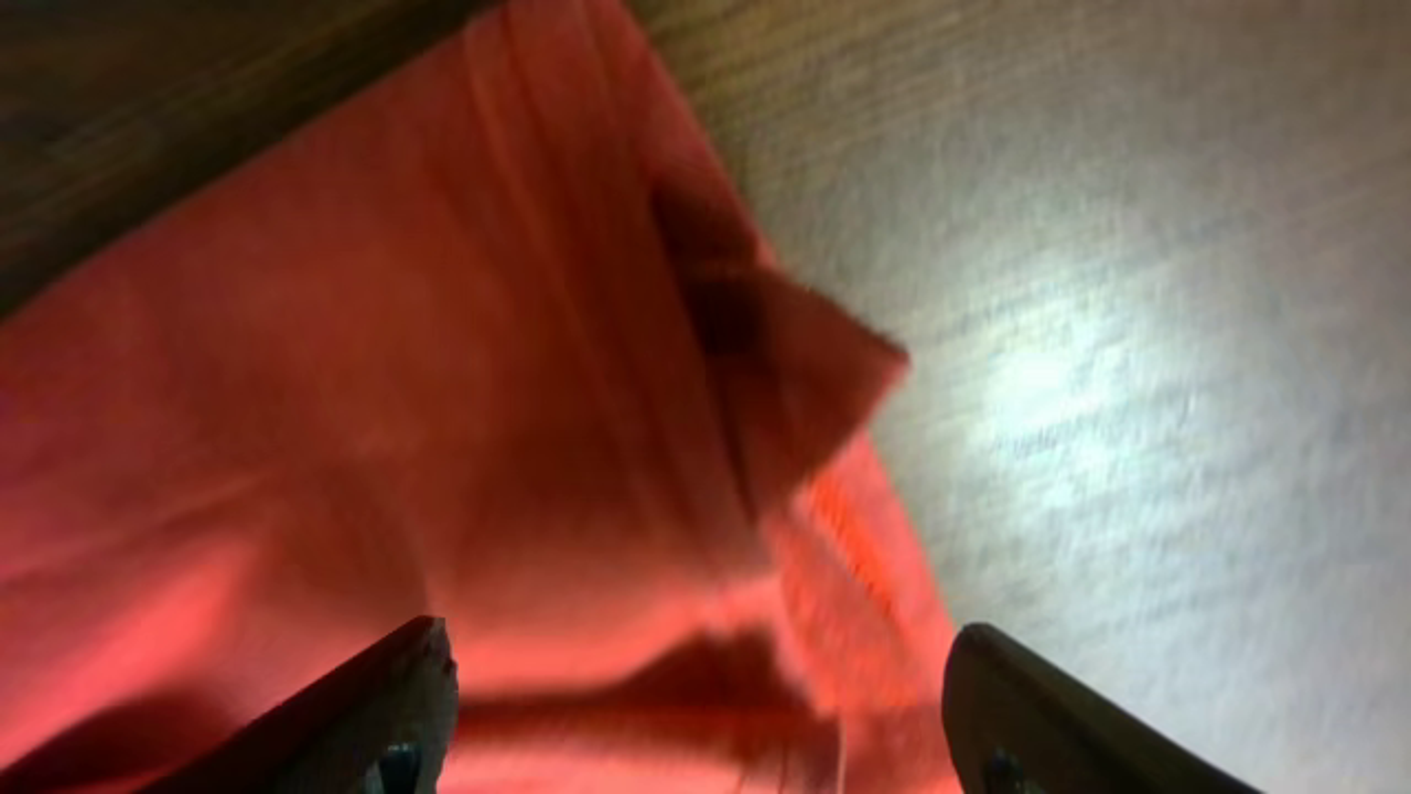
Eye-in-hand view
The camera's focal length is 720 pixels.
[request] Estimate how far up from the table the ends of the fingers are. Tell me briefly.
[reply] I'd estimate 33 millimeters.
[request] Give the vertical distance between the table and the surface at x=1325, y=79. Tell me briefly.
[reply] Its height is 0 millimeters.
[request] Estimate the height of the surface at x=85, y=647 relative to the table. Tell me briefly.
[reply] Its height is 16 millimeters.
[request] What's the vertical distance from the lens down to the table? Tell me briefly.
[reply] The camera is at 102 millimeters.
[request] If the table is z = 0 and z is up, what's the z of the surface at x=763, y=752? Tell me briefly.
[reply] It's 22 millimeters up.
